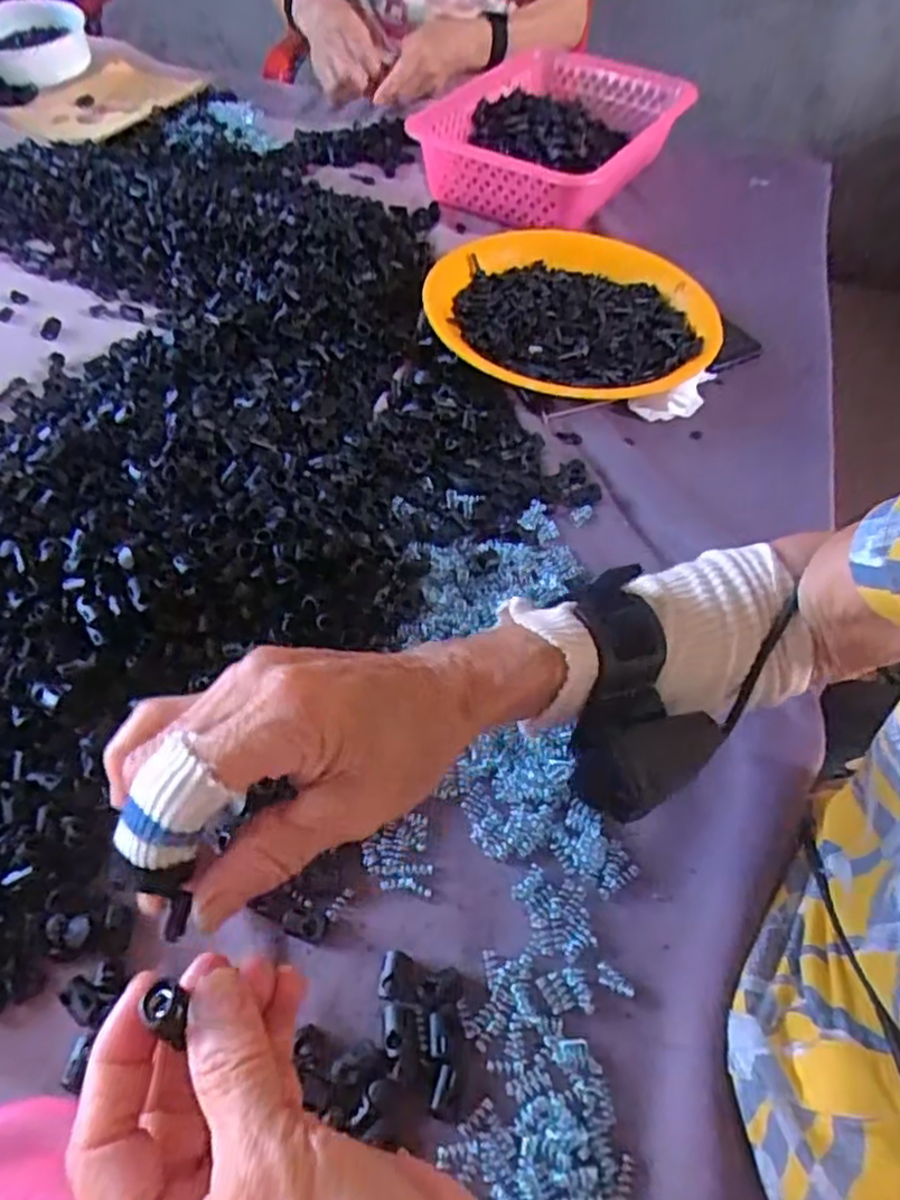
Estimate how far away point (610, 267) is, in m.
0.623
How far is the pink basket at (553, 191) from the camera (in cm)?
82.6
